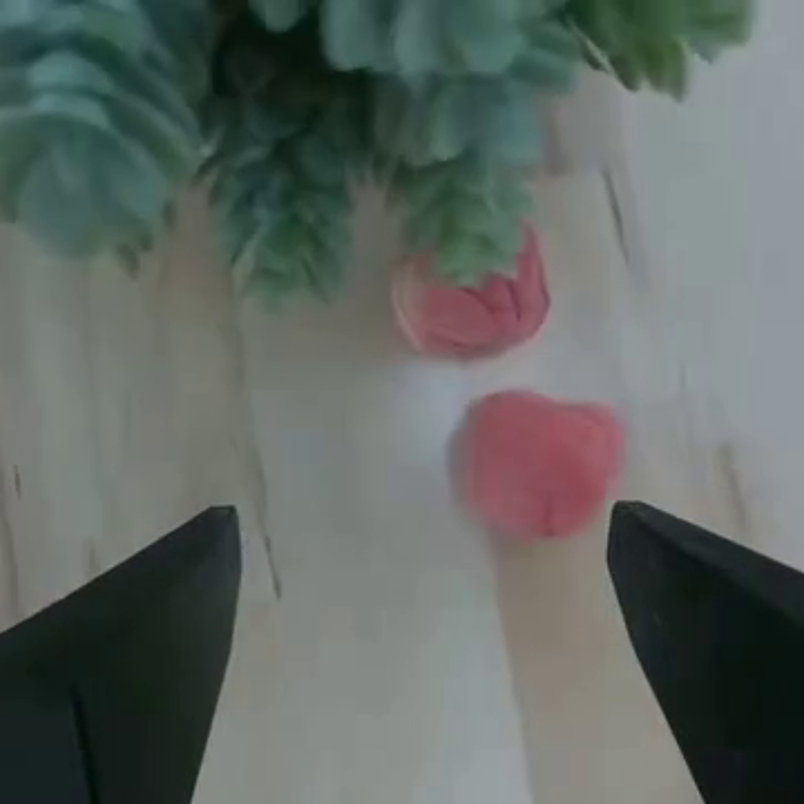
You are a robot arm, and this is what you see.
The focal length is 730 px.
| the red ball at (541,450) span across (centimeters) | 3.1 |
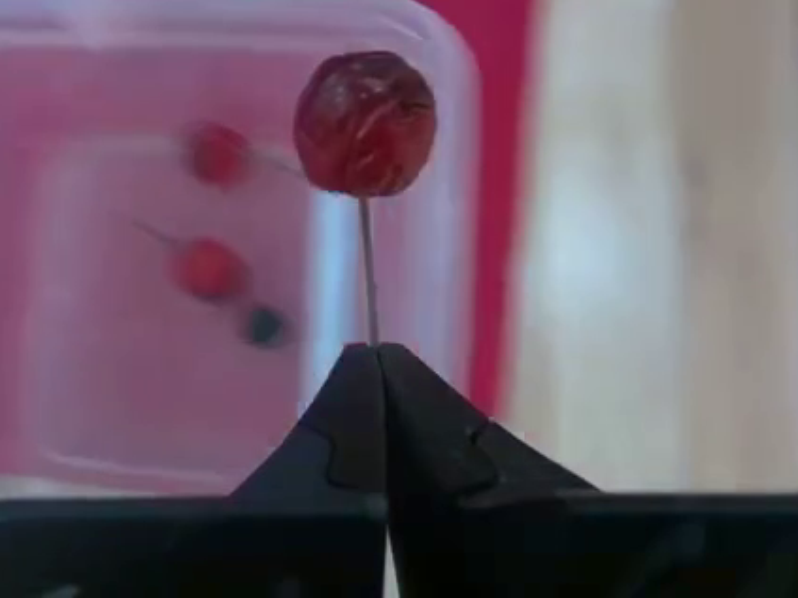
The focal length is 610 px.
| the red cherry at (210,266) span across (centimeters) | 2.8 |
